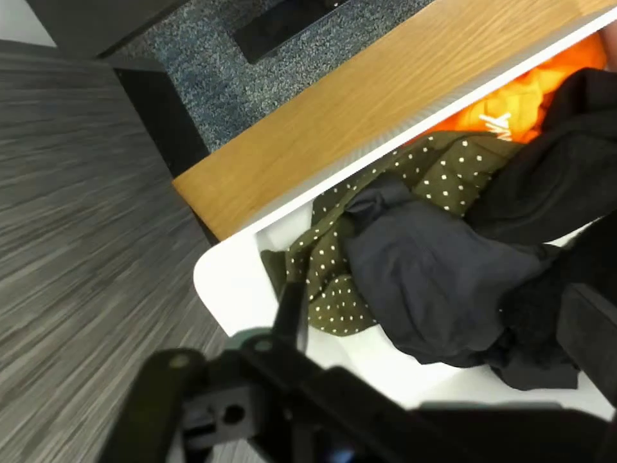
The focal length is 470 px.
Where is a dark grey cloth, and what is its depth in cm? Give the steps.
Pixel: (434, 274)
Edges: (353, 238), (499, 320)
Size in the image = sqrt((499 - 353)**2 + (320 - 238)**2) = 167 px
True size ~ 15.8 cm
Distance = focal length * true size / size in the image = 470 * 15.8 / 167 = 44.5 cm
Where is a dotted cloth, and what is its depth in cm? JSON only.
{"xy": [445, 166], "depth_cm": 39.0}
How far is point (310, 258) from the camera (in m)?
0.432
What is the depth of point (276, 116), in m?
0.457
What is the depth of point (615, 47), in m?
0.387
